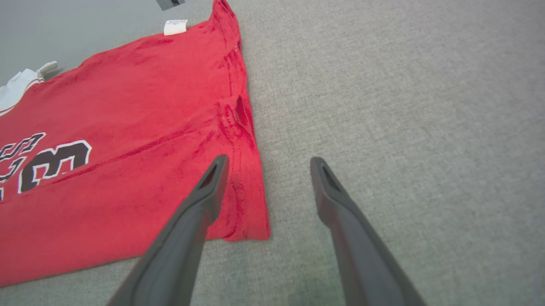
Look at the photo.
Input: how far the surface at (457, 151) from the surface at (199, 235)
Reply in plain English.
Output: ~13.1 cm
Input: whether the surface at (83, 265) is farther from the viewer than the surface at (500, 280)
Answer yes or no.
Output: yes
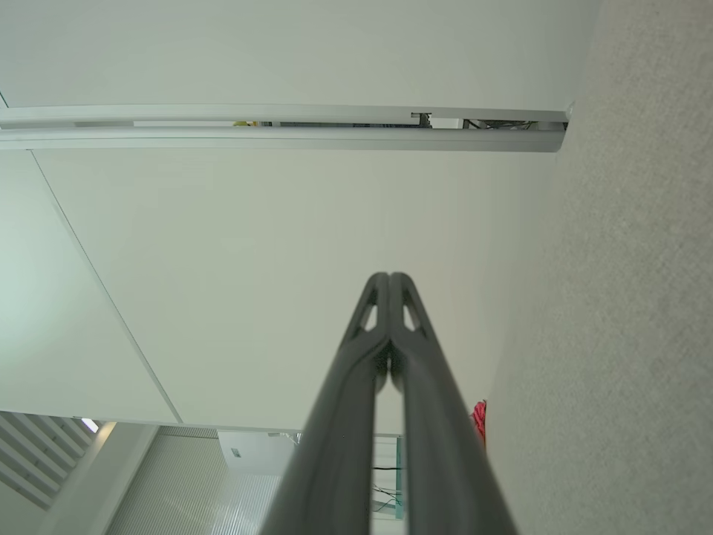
Input: how far the surface at (114, 36) from the surface at (679, 163)
Reply in plain English.
Output: ~77.5 cm
Input: whether the surface at (165, 158) is farther from the viewer than the surface at (654, 482)
Answer yes or no.
Output: yes
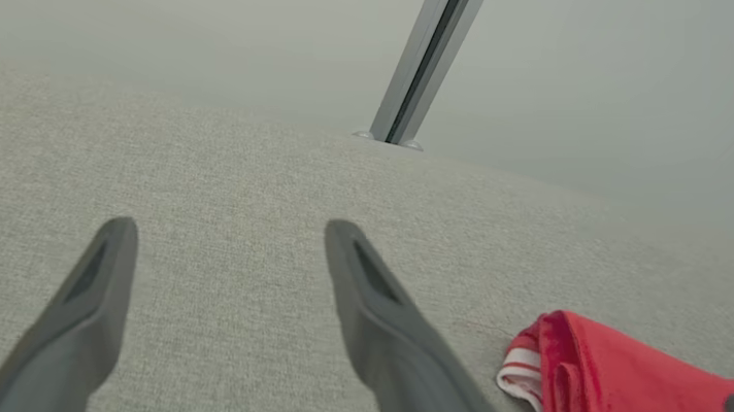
Input: how far the surface at (712, 52) from the surface at (671, 286)
Reply in plain English.
Output: ~53.0 cm
Input: whether the surface at (712, 52) is farther from the viewer than the surface at (644, 410)
Answer yes or no.
Output: yes
